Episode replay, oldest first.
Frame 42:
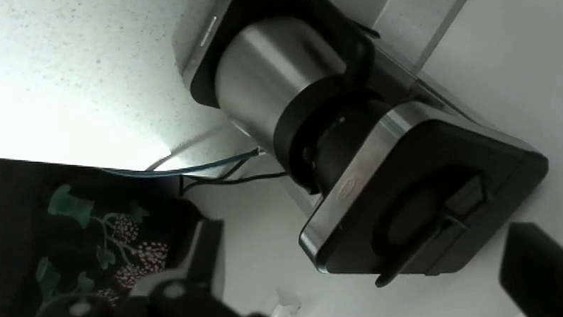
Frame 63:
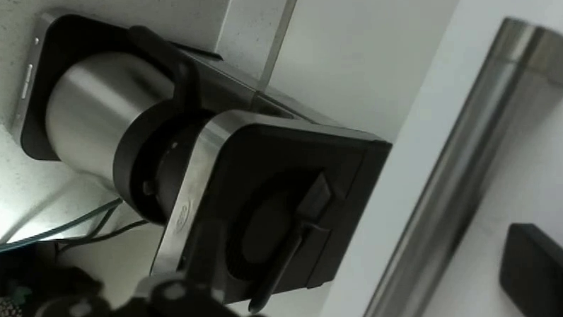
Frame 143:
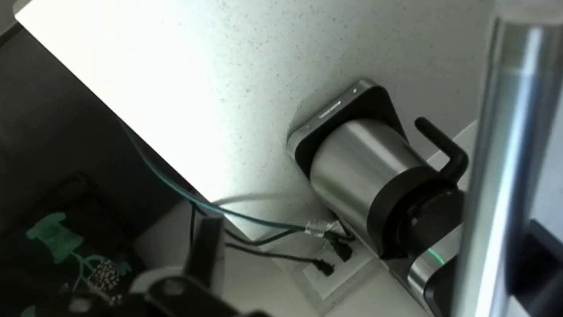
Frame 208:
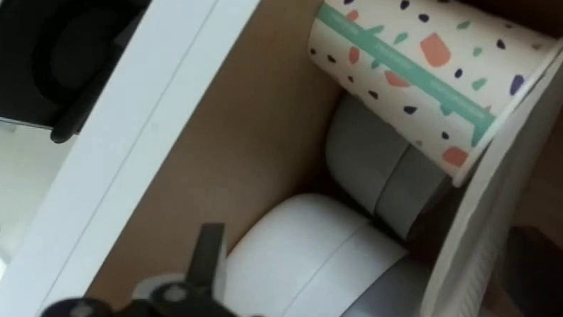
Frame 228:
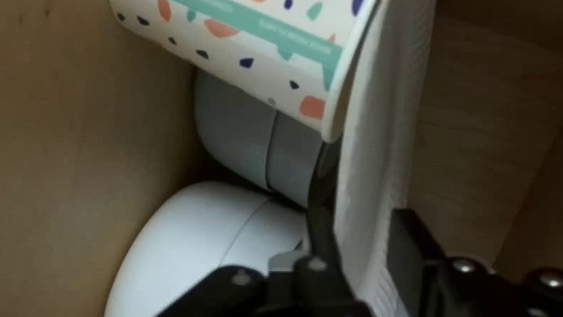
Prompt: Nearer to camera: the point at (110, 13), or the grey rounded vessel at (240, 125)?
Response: point at (110, 13)

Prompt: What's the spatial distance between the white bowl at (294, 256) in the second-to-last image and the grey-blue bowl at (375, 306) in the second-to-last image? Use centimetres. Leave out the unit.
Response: 6.7

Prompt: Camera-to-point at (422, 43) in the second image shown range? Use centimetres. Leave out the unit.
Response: 58.2

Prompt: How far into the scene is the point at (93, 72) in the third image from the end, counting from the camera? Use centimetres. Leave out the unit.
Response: 60.2

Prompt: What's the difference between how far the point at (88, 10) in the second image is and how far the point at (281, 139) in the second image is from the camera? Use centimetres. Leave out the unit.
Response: 19.1

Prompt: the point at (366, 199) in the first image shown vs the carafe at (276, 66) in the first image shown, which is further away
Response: carafe at (276, 66) in the first image shown

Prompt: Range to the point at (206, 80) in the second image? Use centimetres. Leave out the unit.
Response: 57.0

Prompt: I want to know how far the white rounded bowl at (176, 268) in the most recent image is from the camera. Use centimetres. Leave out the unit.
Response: 32.2

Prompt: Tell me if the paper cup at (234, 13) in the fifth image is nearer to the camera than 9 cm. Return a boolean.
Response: false

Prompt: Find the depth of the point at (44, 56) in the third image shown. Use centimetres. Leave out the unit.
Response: 92.8

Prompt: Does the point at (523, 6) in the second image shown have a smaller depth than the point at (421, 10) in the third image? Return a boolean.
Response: true

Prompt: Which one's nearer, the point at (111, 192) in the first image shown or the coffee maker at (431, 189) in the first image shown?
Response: coffee maker at (431, 189) in the first image shown

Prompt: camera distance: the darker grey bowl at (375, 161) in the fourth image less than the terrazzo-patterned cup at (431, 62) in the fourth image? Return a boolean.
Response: false

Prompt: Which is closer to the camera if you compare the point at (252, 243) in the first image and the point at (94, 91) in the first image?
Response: point at (94, 91) in the first image

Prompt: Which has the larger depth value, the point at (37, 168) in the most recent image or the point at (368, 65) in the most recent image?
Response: point at (37, 168) in the most recent image

